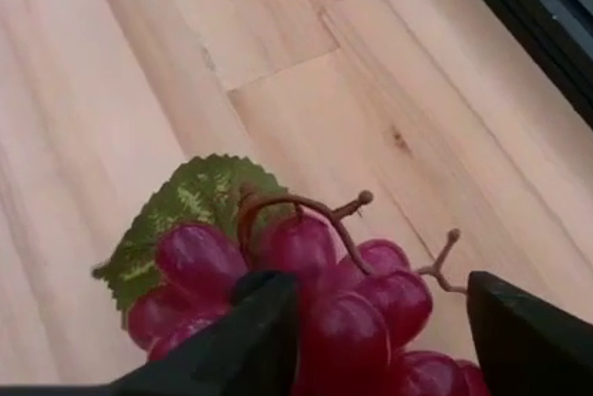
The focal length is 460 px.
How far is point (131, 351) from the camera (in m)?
0.13
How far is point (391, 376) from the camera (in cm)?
8.8
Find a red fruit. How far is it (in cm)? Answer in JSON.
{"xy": [199, 262], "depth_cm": 10.2}
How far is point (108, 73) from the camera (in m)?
0.16
